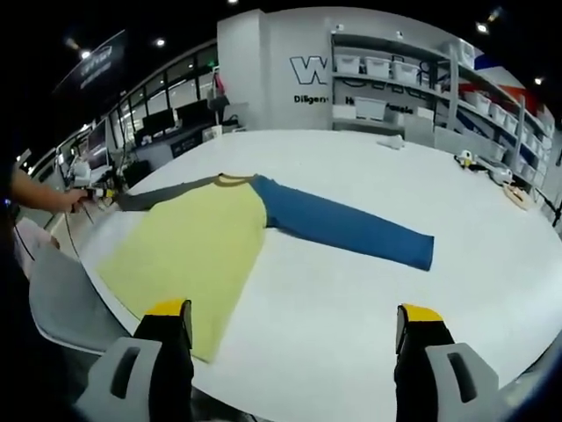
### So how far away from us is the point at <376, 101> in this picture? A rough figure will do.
Roughly 68 inches.

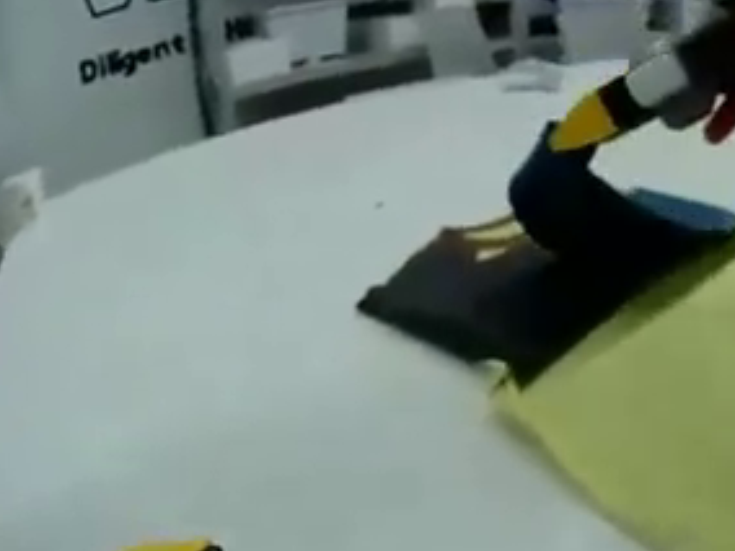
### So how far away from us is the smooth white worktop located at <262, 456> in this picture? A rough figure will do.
Roughly 12 inches.

